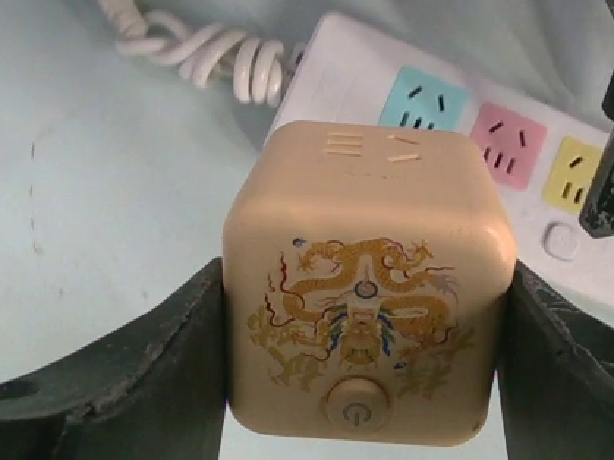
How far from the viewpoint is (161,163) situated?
319mm

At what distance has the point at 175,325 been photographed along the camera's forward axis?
0.103 metres

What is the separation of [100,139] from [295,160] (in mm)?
210

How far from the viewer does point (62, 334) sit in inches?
12.41

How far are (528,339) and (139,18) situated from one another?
271 millimetres

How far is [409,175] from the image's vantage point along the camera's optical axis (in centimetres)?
13.1

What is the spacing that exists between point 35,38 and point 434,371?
0.282 metres

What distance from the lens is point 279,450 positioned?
31.2 centimetres

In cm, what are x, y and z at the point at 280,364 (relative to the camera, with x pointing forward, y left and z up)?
(12.8, 0.5, -2.6)

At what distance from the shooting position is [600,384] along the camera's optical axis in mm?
73

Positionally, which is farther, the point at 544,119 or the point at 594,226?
the point at 544,119

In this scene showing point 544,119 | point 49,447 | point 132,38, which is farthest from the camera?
point 132,38

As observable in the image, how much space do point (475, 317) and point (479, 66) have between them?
0.232 metres

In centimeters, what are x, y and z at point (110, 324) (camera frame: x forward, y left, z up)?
(31.5, 9.2, -4.4)

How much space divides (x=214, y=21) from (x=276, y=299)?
235 millimetres

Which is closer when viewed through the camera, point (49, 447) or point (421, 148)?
point (49, 447)

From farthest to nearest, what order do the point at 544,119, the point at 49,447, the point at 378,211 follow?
the point at 544,119
the point at 378,211
the point at 49,447

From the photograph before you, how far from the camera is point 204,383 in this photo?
10.7 centimetres

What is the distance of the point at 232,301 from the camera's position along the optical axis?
0.123 m

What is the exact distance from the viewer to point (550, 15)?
320 mm

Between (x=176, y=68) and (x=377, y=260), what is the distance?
0.234 m

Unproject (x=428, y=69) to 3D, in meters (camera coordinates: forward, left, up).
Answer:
(0.289, -0.058, 0.076)

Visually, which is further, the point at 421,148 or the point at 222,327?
the point at 421,148
